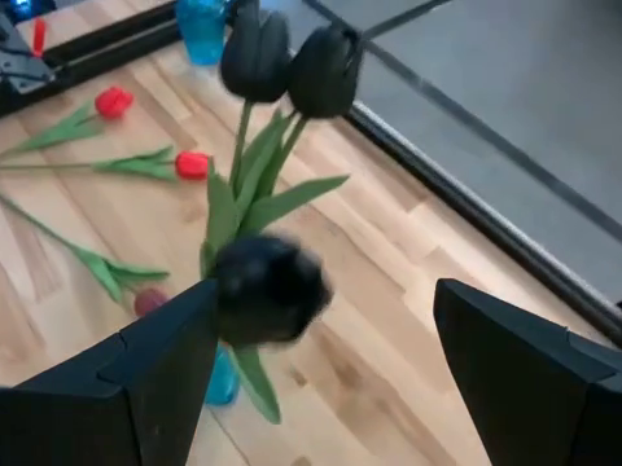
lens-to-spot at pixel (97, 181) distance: 51 centimetres.
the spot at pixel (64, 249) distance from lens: 46 centimetres.
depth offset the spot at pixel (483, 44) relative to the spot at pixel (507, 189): 48 centimetres.
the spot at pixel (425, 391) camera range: 41 centimetres.
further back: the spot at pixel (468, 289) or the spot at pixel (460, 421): The spot at pixel (460, 421).
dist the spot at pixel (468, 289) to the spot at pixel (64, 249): 48 centimetres.
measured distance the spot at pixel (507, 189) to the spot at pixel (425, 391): 145 centimetres.
